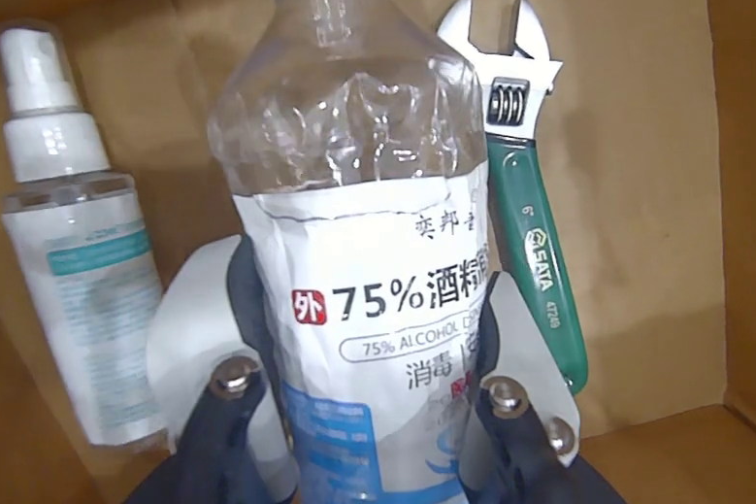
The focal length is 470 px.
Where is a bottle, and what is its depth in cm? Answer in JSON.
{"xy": [348, 130], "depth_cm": 8.9}
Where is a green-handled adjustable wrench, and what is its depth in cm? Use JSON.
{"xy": [516, 81], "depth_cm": 15.1}
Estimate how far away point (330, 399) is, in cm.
10.7
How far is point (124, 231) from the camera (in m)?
0.147
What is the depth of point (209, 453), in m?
0.075
